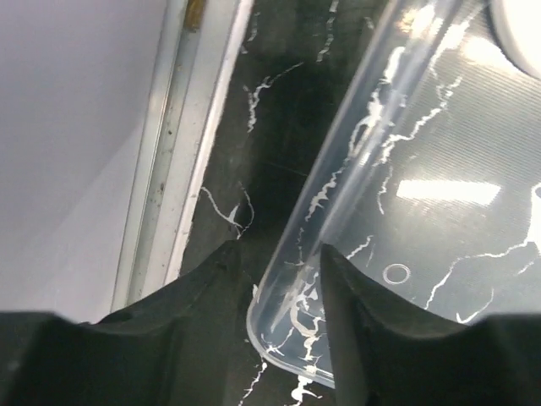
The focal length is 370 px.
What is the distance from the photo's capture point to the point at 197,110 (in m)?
0.137

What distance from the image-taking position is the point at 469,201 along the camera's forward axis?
13.2cm

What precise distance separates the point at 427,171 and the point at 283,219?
5.8 centimetres

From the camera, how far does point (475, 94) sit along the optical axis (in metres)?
0.115

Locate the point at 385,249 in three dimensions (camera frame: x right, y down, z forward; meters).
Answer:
(0.047, 0.019, 0.147)

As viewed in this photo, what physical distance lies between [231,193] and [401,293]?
86 mm

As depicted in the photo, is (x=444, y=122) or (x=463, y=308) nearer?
(x=444, y=122)

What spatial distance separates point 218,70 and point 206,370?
0.096 m

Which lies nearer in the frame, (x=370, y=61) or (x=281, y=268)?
(x=370, y=61)

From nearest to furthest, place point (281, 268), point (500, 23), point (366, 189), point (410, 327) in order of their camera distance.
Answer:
point (410, 327)
point (500, 23)
point (366, 189)
point (281, 268)

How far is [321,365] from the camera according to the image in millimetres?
186

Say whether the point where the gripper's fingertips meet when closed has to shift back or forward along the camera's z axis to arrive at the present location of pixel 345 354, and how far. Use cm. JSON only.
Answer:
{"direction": "back", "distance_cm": 6.3}

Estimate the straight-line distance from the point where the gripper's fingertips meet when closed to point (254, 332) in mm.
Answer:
59

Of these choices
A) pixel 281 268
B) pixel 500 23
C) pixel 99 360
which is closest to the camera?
pixel 99 360

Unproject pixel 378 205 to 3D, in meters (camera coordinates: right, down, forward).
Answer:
(0.042, 0.001, 0.139)

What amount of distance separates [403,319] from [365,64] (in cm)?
8.2

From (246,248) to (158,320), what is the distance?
3.54 inches

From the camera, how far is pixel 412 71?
0.115 metres

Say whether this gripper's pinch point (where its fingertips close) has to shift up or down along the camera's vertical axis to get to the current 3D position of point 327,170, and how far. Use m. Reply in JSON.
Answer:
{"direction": "up", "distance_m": 0.031}

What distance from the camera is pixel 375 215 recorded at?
0.141 m

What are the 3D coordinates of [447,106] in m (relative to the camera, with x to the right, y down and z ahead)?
(0.059, -0.032, 0.118)

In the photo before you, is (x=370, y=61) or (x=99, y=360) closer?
(x=99, y=360)

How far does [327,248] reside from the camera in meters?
0.132

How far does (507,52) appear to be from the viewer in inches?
4.23

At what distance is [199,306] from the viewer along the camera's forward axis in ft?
0.273

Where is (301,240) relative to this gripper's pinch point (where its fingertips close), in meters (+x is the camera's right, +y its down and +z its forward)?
(0.010, -0.003, 0.003)

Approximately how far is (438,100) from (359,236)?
5.9 centimetres
